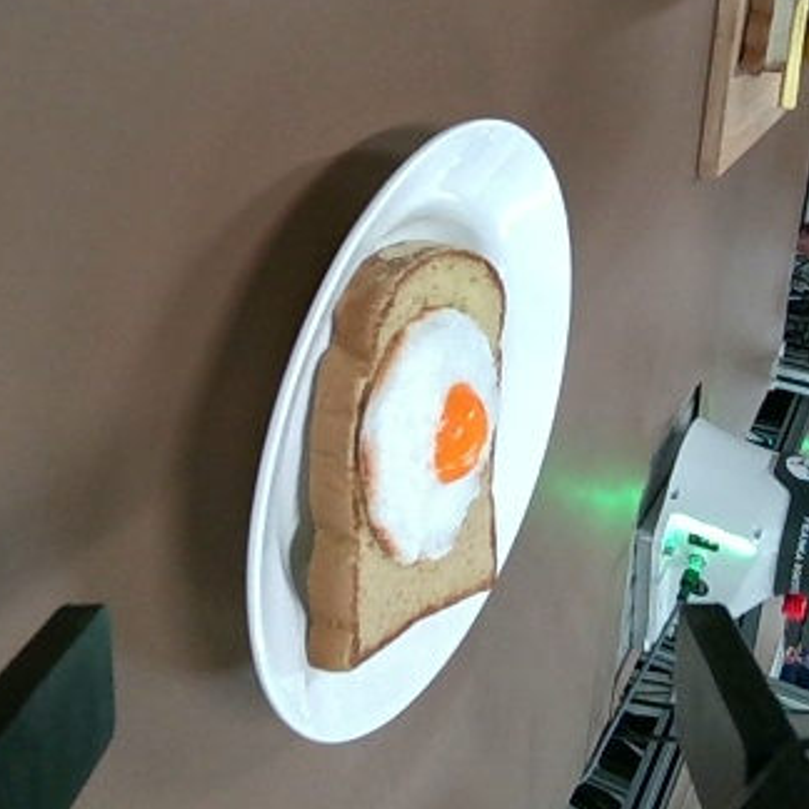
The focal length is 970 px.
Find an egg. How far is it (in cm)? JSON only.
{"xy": [430, 418], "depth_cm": 32.6}
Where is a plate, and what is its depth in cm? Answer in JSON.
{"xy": [480, 188], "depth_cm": 35.8}
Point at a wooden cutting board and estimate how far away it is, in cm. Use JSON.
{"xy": [745, 101], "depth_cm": 82.3}
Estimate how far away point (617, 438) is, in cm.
71.9
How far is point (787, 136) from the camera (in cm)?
119.0
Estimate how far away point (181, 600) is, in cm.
28.3
